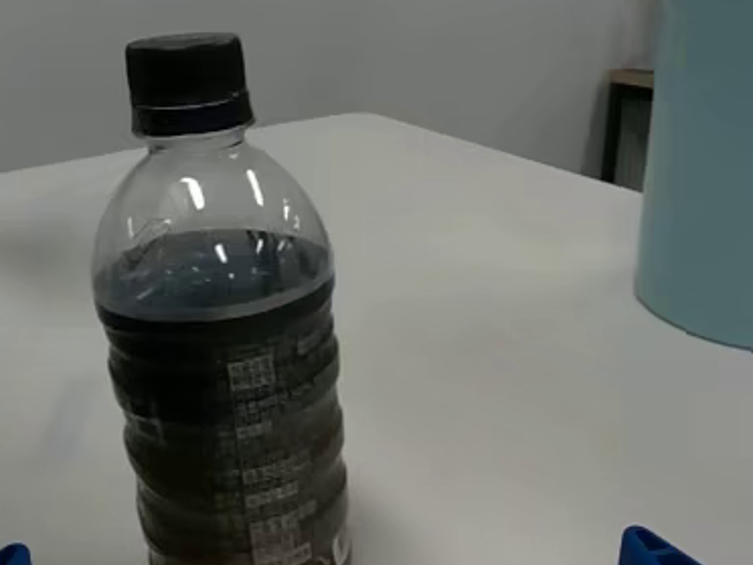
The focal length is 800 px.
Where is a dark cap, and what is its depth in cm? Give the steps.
Pixel: (166, 88)
Edge pixels: (131, 90), (243, 78)
Size in pixels = sqrt((243 - 131)^2 + (90 - 78)^2) = 113 px
Actual size ≈ 2.8 cm
Depth = focal length * actual size / size in pixels = 800 * 2.8 / 113 = 19.8 cm
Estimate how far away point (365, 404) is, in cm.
38.6
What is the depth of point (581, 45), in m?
1.79
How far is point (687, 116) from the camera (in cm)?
39.7
